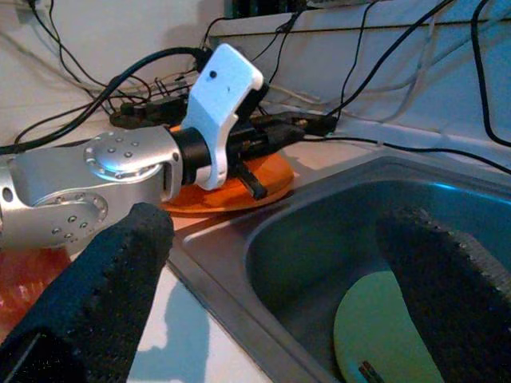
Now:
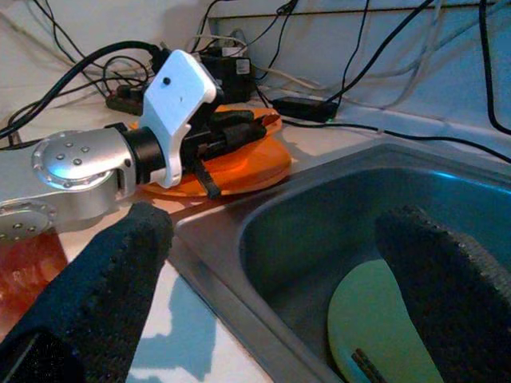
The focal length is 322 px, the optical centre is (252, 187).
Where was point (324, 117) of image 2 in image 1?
[325, 131]
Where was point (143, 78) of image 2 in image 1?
[146, 96]
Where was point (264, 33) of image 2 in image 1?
[265, 50]
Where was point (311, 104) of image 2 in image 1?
[312, 118]
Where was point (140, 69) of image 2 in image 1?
[143, 87]
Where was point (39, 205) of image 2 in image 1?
moved
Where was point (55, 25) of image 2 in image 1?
[61, 47]
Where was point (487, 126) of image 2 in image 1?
[484, 138]
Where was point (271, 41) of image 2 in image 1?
[271, 58]
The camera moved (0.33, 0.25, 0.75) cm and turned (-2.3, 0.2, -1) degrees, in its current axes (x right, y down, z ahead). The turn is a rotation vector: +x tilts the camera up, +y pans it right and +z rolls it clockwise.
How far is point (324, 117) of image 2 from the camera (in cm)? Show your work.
Same point in image 1: (325, 131)
Lens distortion: small
Without the rotation = (325, 131) rotated by (2.3, -0.2, 1) degrees = (325, 119)
Shift in y = 119 - 117 = 2 px, too small to triangulate
Estimated depth: about 63.2 cm
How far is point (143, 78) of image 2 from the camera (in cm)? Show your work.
Same point in image 1: (146, 96)
Lens distortion: small
Without the rotation = (146, 96) rotated by (2.3, -0.2, 1) degrees = (145, 80)
Shift in x = 145 - 143 = 2 px, too small to triangulate
Estimated depth: about 87.0 cm
